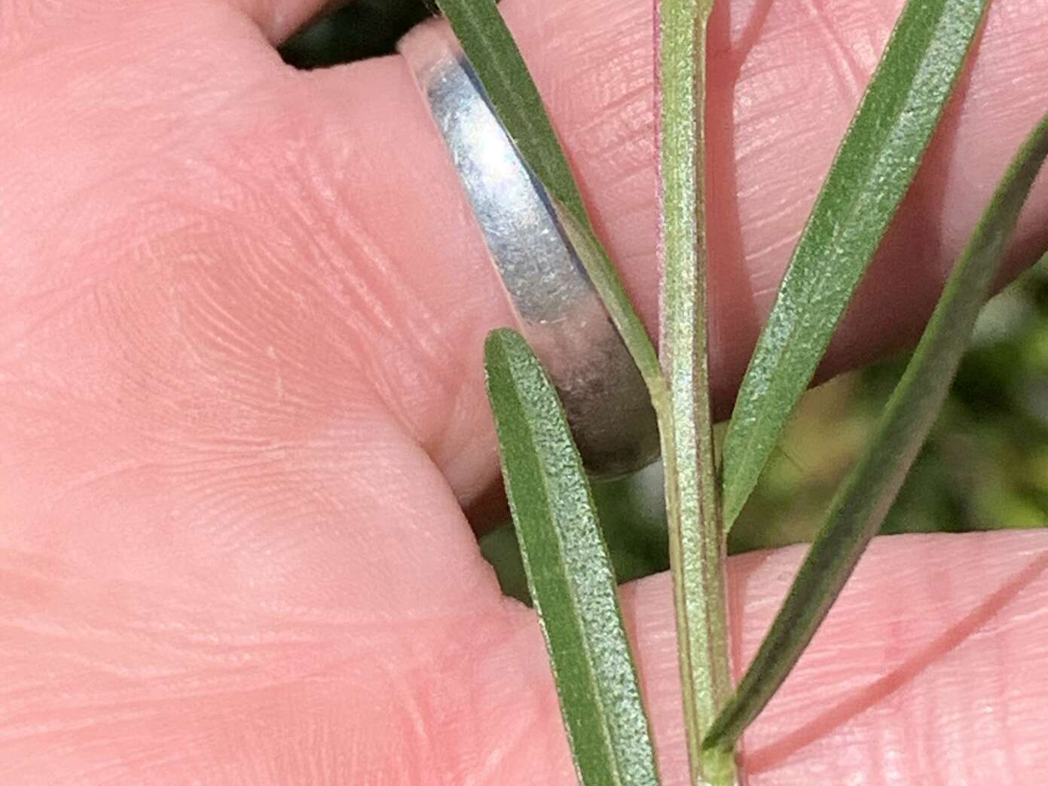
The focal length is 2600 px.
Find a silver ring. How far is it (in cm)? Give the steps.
Pixel: (536, 264)
Opposite edges: (419, 26), (637, 468)
Size in pixels = sqrt((637 - 419)**2 + (468 - 26)**2) = 493 px
Actual size ~ 2.2 cm
Depth = focal length * actual size / size in pixels = 2600 * 2.2 / 493 = 11.6 cm
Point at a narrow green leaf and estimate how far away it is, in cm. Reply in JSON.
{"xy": [877, 151], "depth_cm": 9.9}
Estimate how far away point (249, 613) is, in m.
0.11
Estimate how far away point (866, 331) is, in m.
0.12
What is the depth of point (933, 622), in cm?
10.5
